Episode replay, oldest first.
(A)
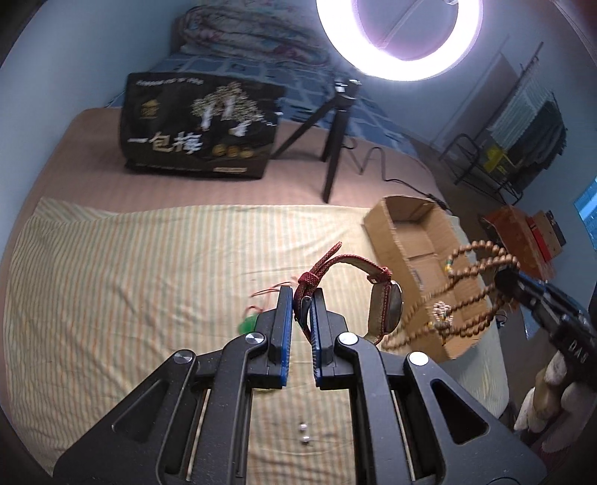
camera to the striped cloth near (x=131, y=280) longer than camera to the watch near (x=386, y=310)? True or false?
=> true
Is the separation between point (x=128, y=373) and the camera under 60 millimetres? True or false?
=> false
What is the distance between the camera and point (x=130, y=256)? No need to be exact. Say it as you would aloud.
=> two hundred nineteen millimetres
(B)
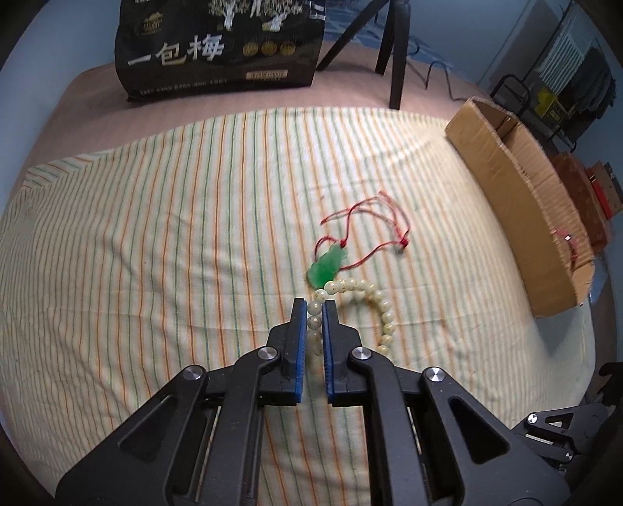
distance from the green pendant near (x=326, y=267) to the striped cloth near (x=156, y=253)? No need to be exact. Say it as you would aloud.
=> one hundred fourteen millimetres
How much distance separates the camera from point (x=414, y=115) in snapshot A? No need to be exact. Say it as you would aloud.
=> one thousand six hundred twenty-five millimetres
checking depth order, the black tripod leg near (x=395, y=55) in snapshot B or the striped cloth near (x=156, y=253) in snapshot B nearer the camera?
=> the striped cloth
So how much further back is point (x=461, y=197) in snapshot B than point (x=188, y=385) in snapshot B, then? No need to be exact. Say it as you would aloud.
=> one hundred fifty millimetres
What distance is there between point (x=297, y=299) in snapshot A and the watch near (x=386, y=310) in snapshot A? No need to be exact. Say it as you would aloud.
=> fifty-one millimetres
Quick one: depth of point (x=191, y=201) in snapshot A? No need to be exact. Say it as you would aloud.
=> two hundred ninety-six millimetres
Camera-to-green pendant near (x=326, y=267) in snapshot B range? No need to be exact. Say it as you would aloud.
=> one hundred fifty-two millimetres
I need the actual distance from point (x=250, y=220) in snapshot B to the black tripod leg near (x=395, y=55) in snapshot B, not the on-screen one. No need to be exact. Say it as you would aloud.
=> two hundred sixty-six millimetres
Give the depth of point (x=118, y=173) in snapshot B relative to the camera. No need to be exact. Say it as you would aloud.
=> one hundred fifty-two millimetres
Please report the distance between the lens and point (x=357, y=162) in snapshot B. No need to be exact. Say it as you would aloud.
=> one hundred ninety-six millimetres
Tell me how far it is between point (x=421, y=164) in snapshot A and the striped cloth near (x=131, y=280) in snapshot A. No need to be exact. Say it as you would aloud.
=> seven hundred ninety millimetres
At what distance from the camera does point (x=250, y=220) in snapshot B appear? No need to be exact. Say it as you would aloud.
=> one hundred fifty-eight millimetres
